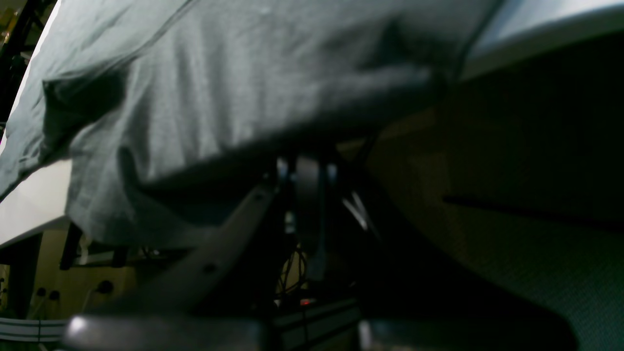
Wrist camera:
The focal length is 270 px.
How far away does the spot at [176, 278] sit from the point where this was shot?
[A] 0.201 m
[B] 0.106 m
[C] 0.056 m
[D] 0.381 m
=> [C] 0.056 m
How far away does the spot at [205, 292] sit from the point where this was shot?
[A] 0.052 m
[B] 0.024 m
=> [A] 0.052 m
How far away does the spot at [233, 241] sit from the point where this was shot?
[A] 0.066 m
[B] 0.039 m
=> [A] 0.066 m
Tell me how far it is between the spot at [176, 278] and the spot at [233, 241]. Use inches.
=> 0.6 in
